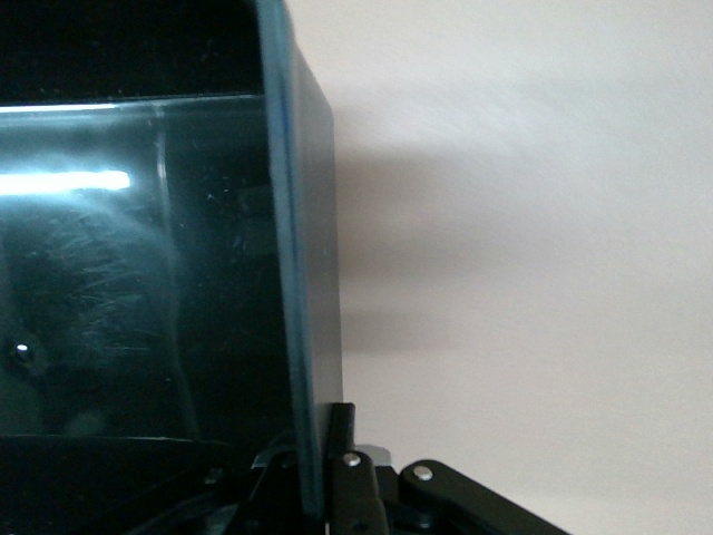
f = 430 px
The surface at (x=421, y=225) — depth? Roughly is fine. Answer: 24 cm
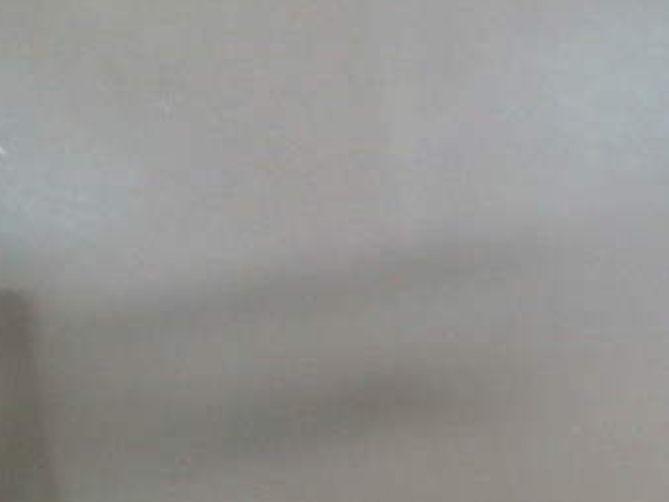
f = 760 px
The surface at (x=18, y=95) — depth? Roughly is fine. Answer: 61 cm
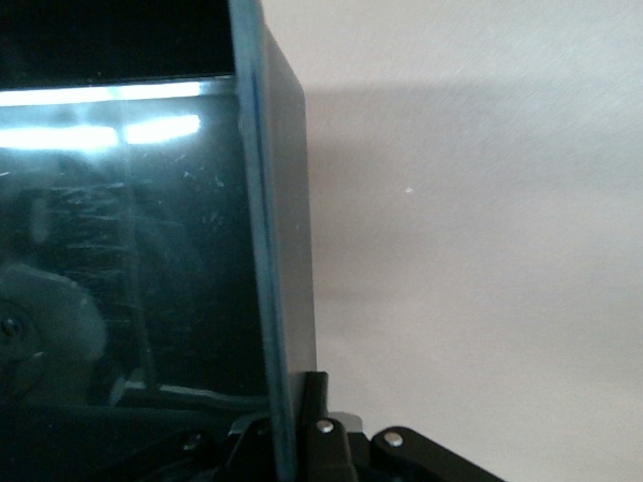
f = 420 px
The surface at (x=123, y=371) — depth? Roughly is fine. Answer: 24 cm
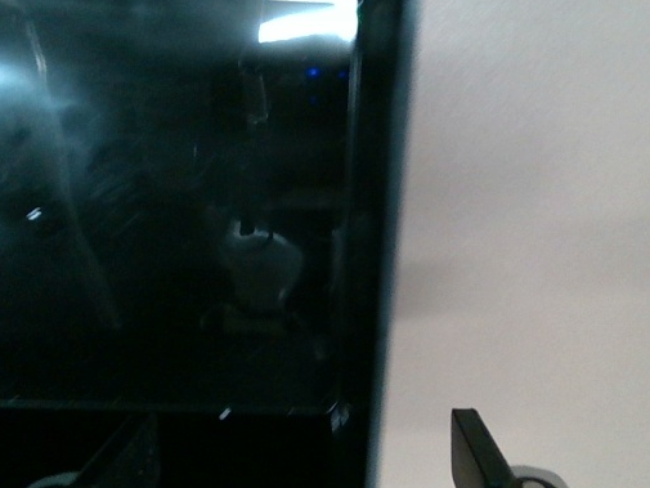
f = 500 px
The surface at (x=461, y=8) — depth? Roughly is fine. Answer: 21 cm
